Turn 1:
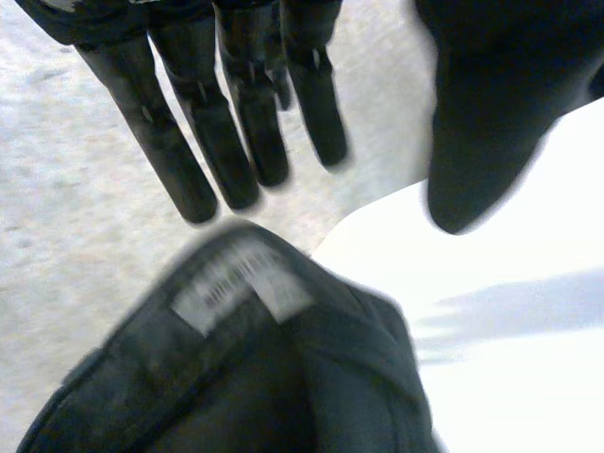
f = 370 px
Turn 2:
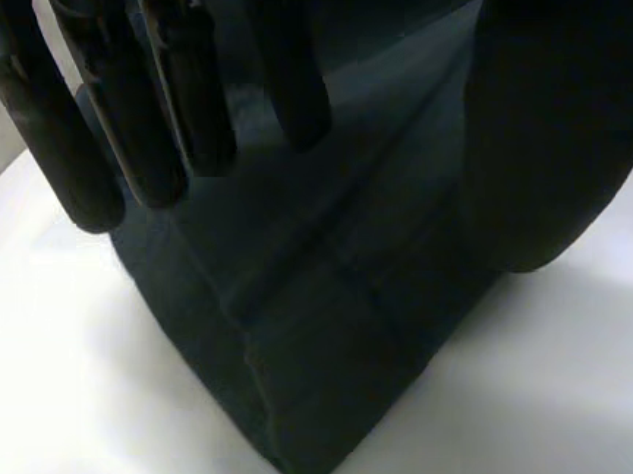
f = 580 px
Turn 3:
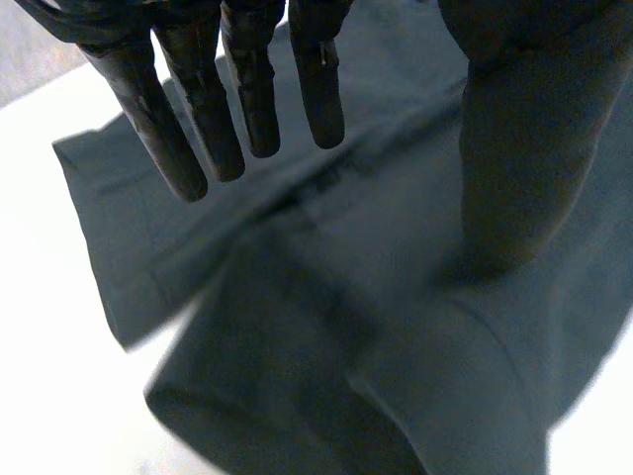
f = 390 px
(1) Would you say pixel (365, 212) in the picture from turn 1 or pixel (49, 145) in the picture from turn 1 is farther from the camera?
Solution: Pixel (365, 212) in the picture from turn 1 is further away.
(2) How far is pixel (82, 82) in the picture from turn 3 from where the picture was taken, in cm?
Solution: Approximately 55.2 centimetres.
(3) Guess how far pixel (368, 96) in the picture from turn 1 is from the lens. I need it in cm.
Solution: About 103.0 centimetres.
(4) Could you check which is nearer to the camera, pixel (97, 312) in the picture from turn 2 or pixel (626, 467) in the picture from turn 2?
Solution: Pixel (626, 467) in the picture from turn 2 is the nearer one.
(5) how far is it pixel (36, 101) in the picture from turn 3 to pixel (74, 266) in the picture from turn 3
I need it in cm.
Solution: Just about 32.0 centimetres.
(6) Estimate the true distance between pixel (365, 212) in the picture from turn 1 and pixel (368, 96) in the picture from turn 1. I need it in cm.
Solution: 36.8 centimetres or so.
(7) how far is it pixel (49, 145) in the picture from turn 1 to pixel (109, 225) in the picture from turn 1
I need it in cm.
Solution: Close to 15.5 centimetres.
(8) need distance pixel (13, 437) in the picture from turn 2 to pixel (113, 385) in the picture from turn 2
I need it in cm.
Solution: Straight line: 5.8 centimetres.
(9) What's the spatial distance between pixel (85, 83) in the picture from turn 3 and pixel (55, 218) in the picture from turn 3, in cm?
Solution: They're about 25.3 centimetres apart.
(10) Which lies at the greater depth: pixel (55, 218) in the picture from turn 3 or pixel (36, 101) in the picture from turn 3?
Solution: Pixel (36, 101) in the picture from turn 3 is the farther one.
